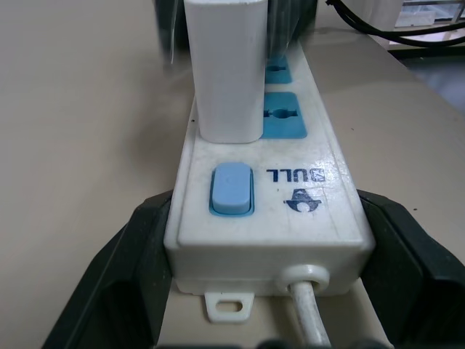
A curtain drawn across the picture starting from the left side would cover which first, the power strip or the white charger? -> The white charger.
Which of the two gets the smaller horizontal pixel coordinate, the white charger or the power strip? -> The white charger.
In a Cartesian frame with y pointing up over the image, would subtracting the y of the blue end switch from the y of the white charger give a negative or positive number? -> Positive.
